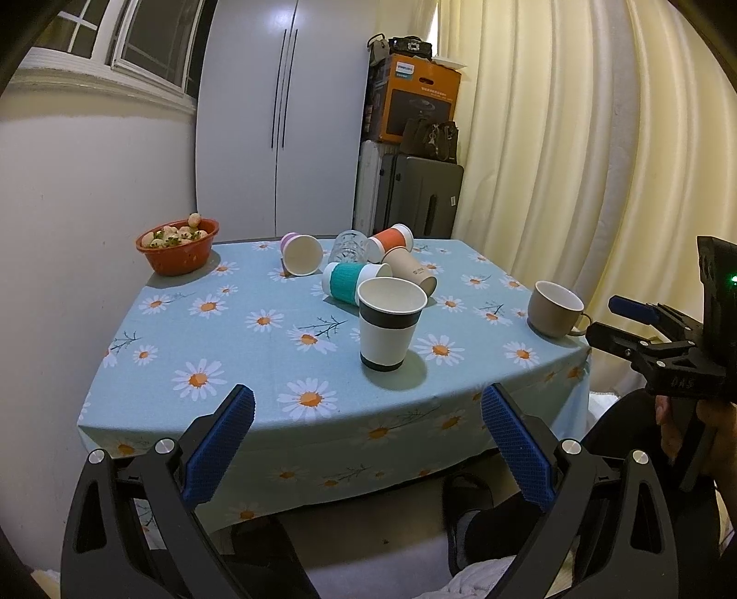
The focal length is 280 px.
(1) Compute the depth of the white cabinet near (281, 115) in camera coordinates.
Solution: 130.8 centimetres
(2) Now determine: the curtain near (576, 138) or the spot at (518, 116), which is farther from the camera?
Solution: the spot at (518, 116)
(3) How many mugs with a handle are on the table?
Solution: One mug
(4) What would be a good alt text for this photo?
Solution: A gripper's open jaws face a table with a daisy-patterned cloth and an assortment of cups.
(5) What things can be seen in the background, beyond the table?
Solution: There is a tall pale cabinet, a window, cream curtains, a dark suitcase, and an orange and black box with bags around it.
